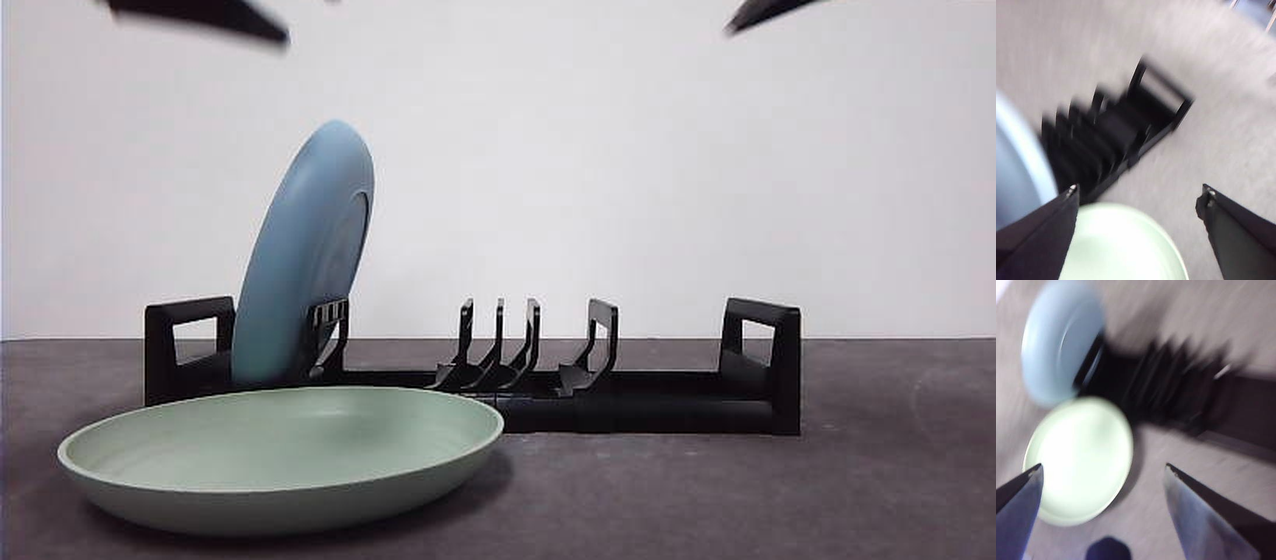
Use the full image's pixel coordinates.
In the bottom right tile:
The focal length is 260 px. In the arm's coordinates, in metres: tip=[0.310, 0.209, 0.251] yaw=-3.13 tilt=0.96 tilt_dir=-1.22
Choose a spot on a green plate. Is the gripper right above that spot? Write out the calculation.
Green plate: at (1083, 455)
Going straight down, the gripper lands at: (1187, 528)
Error right in the image ≈ -0.150 m
Error up in the image ≈ 0.117 m
Image right, in the arm's axes = (cos(yaw), sin(yaw)) = (cos(-3.13), sin(-3.13)) = (-1.000, -0.012)
Image up, in the arm's axes = (-sin(yaw), cos(yaw)) = (0.012, -1.000)
Move = error right · image right + error up · image up = -0.150 · (-1.000, -0.012) + 0.117 · (0.012, -1.000) = (0.151, -0.115) m
New position = tip + move = (0.310, 0.209) + (0.151, -0.115) = (0.461, 0.094) m
Distance to move = √(0.151² + (-0.115)²) = 0.190 m
Lined up (within 0.02 m)? 0.190 ≥ 0.02, so no
